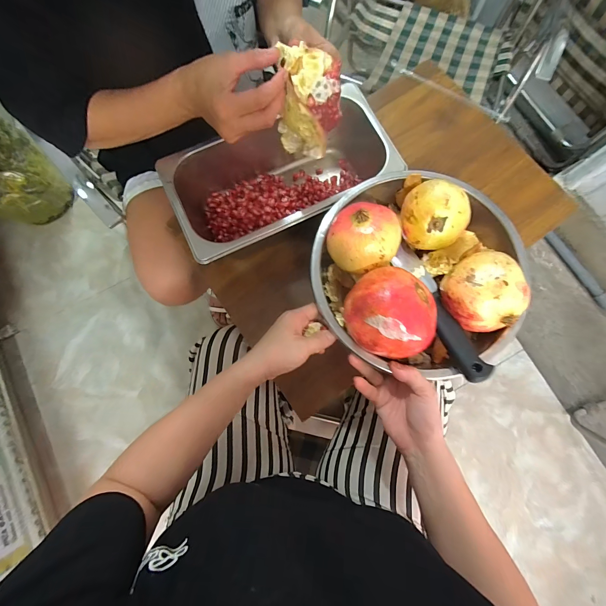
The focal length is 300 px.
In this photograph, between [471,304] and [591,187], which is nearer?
[471,304]

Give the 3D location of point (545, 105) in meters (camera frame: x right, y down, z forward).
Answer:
(0.797, -0.648, 0.981)

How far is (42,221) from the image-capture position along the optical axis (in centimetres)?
94.4

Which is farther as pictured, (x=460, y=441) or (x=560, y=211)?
(x=460, y=441)

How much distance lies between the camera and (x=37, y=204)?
900 mm

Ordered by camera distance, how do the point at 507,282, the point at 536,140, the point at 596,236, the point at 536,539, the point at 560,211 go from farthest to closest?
the point at 536,140
the point at 596,236
the point at 536,539
the point at 560,211
the point at 507,282

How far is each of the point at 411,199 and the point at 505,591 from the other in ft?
1.351

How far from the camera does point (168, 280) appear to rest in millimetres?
532

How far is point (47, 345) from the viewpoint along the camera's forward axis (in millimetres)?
911

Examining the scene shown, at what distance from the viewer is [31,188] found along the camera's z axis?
864mm

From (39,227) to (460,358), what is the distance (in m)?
1.222

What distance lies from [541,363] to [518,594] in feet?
2.711

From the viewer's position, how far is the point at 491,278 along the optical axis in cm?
33.0

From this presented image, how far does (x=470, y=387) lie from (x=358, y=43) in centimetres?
130.5

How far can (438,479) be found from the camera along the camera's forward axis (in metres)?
0.315

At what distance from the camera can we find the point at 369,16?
84.4 cm

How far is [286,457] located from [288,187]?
0.462 meters

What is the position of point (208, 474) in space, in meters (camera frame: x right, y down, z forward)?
(-0.143, 0.258, 0.449)

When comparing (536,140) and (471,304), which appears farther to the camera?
(536,140)

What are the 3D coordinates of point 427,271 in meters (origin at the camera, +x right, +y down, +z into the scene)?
(0.167, -0.043, 0.400)

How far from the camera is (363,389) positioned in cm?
35.2

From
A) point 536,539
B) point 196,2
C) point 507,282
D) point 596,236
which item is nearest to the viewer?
point 507,282

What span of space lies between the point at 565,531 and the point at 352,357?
37.79 inches
